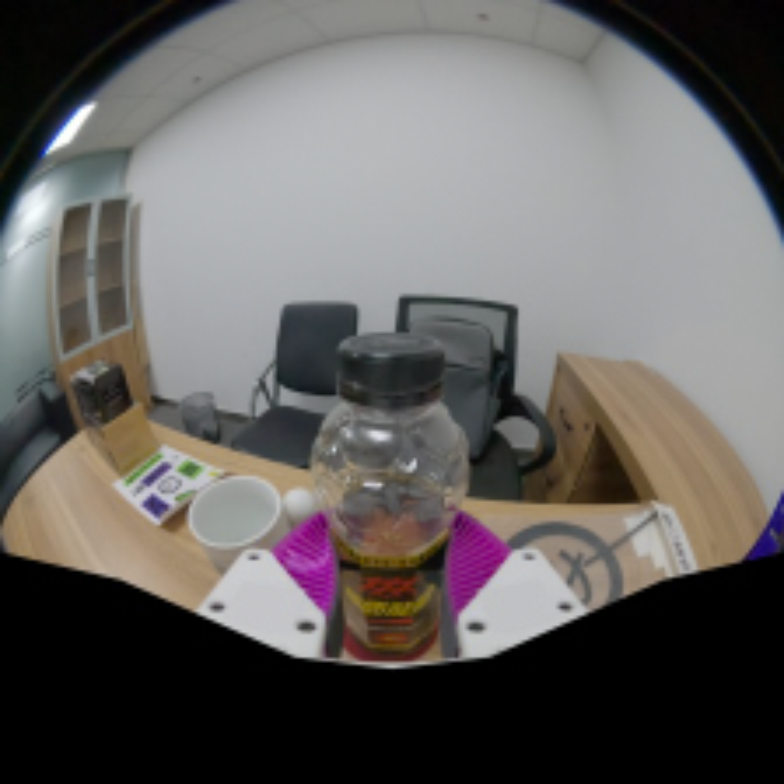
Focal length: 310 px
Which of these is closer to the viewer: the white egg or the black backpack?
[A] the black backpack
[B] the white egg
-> [B]
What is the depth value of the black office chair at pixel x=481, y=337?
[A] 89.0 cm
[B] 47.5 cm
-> [A]
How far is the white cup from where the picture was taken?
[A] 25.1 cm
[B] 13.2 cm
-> [A]
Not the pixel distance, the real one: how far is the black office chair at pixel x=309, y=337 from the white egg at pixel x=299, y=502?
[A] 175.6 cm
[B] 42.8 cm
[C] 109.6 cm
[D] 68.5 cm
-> [C]
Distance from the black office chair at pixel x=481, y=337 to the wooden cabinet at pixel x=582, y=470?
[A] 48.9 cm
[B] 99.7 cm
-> [A]
